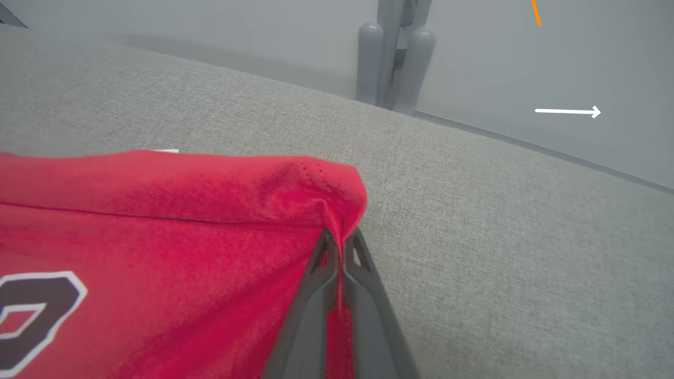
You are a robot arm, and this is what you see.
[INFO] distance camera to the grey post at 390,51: 383 mm
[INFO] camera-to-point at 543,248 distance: 166 mm
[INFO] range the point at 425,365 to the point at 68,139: 277 mm
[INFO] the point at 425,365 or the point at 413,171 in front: the point at 425,365
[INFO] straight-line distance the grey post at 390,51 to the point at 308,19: 141 mm
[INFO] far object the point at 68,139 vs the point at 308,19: the point at 308,19
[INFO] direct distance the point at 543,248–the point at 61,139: 344 mm
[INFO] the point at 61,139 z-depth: 184 mm
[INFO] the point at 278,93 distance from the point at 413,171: 119 mm
